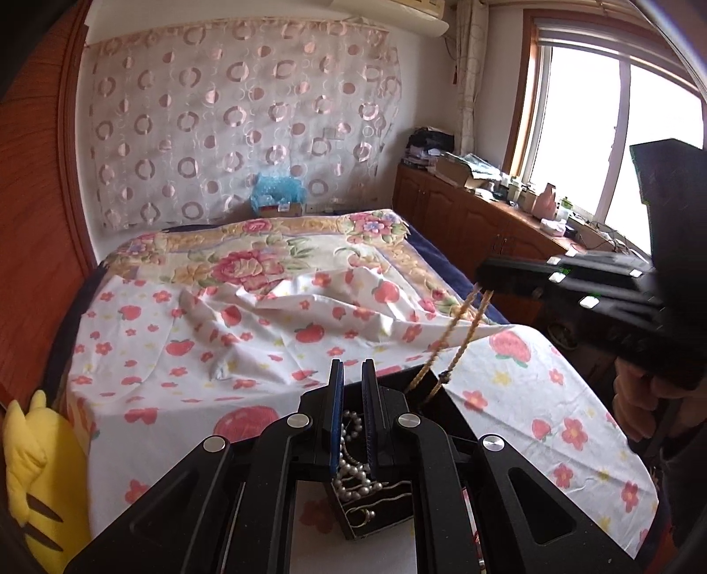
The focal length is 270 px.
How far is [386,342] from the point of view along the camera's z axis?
2.104 ft

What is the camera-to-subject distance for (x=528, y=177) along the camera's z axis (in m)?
1.54

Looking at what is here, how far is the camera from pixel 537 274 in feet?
0.39

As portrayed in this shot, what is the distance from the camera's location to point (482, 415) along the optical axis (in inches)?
10.79

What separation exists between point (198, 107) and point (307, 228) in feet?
3.84

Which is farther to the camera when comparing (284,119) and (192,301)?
(284,119)

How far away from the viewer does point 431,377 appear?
0.817 ft

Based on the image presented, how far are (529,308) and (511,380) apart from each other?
1177mm

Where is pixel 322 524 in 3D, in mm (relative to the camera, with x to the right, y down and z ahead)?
(-26, 188, 170)

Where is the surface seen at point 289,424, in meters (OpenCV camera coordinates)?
(-0.020, 0.039, 0.077)

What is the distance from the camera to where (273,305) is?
745 millimetres

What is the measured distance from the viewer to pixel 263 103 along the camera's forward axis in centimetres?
135.5

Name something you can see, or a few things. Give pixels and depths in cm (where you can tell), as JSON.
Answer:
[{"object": "yellow plush toy", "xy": [31, 463]}, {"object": "pearl necklace", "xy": [353, 477]}, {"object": "bed", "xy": [265, 309], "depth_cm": 73.7}, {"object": "black jewelry box", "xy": [376, 527], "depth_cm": 16.3}, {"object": "gold chain", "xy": [462, 348]}, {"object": "cluttered low cabinet", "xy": [464, 212], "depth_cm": 153.8}]

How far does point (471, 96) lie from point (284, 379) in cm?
216.7

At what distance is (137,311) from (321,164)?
1.59 metres

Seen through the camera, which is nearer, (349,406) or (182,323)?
(349,406)

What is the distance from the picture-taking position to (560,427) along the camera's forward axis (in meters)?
0.26

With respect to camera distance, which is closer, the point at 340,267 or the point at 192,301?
the point at 192,301
